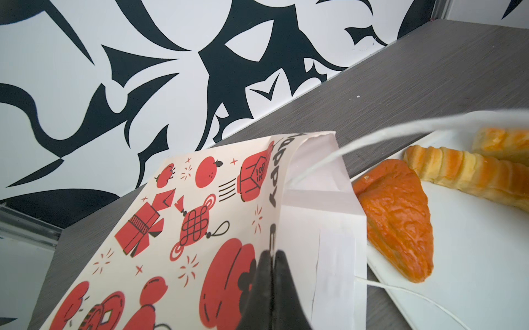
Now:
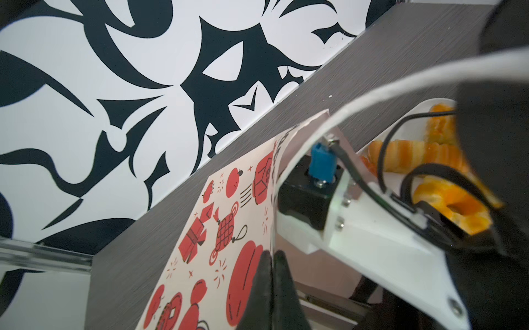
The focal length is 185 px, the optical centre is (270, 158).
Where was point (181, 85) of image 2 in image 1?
[199, 52]
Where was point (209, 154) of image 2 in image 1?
[215, 138]
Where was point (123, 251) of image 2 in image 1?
[98, 229]
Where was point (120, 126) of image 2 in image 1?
[122, 83]
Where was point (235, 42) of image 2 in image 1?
[266, 19]
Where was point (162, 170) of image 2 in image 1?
[160, 145]
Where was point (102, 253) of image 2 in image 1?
[73, 228]
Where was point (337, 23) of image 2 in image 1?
[371, 26]
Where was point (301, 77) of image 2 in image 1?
[325, 75]
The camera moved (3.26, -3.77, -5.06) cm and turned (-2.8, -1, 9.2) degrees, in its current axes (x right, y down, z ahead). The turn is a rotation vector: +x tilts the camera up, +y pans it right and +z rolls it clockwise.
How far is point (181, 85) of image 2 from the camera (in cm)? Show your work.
Match in image 1: (199, 52)
Lens distortion: small, but non-square pixels can throw off triangulation
Estimated depth ≈ 41.3 cm
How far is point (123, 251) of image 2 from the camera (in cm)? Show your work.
Match in image 1: (98, 229)
Lens distortion: small, but non-square pixels can throw off triangulation
Estimated depth ≈ 44.7 cm
